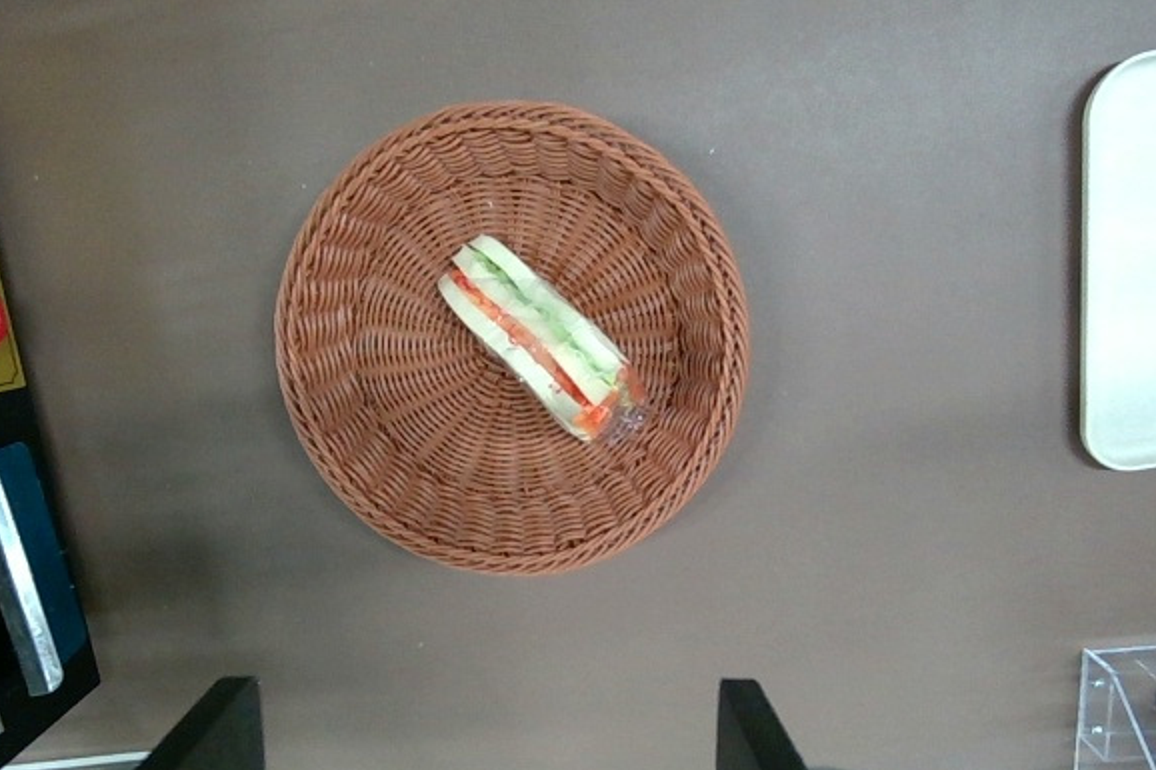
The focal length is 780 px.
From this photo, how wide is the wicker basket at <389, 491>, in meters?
0.291 meters.

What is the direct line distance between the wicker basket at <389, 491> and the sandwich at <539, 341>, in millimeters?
163 millimeters.

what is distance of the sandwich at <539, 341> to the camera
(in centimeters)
43.5 centimeters.

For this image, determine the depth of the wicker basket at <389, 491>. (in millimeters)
524 millimeters.

